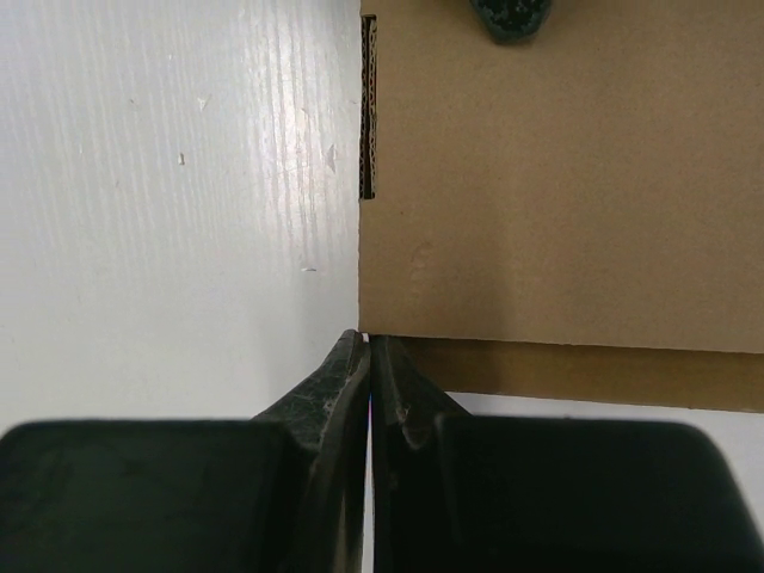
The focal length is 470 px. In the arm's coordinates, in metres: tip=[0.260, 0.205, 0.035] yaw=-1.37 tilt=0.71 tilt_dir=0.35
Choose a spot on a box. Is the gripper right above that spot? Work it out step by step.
Box: at (562, 179)
Where the gripper would land: (383, 322)
Offset right in the picture ≈ 0.055 m
Offset up in the picture ≈ 0.051 m
Picture right, in the arm's axes = (cos(yaw), sin(yaw)) = (cos(-1.37), sin(-1.37)) = (0.199, -0.980)
Picture up, in the arm's axes = (-sin(yaw), cos(yaw)) = (0.980, 0.199)
Move = offset right × picture right + offset up × picture up = 0.055 × (0.199, -0.980) + 0.051 × (0.980, 0.199) = (0.061, -0.044) m
Target = tip + move = (0.260, 0.205) + (0.061, -0.044) = (0.321, 0.161) m
Length of the move = √(0.061² + (-0.044)²) = 0.075 m
Lined up (within 0.02 m)? 0.075 ≥ 0.02, so no
